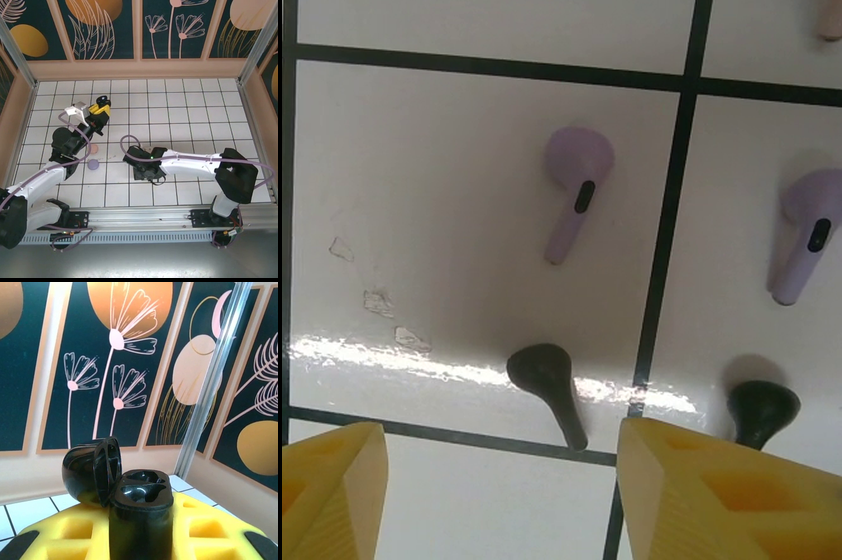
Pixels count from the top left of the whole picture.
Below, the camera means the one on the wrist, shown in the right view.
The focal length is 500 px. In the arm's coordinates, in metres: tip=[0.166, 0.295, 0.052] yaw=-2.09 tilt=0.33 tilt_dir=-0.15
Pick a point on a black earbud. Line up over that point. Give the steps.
Black earbud: pixel (547, 386)
Going straight down, the gripper lands at: (516, 374)
Gap right in the image ≈ 0.007 m
Gap up in the image ≈ -0.003 m
Image right, in the arm's axes = (cos(yaw), sin(yaw)) = (cos(-2.09), sin(-2.09)) = (-0.496, -0.868)
Image up, in the arm's axes = (-sin(yaw), cos(yaw)) = (0.868, -0.496)
Move = gap right · image right + gap up · image up = 0.007 · (-0.496, -0.868) + (-0.003) · (0.868, -0.496) = (-0.006, -0.005) m
Target = tip + move = (0.166, 0.295) + (-0.006, -0.005) = (0.160, 0.290) m
Length of the move = √((-0.006)² + (-0.005)²) = 0.008 m
Lined up before the move (within 0.02 m)? 0.008 < 0.02, so yes
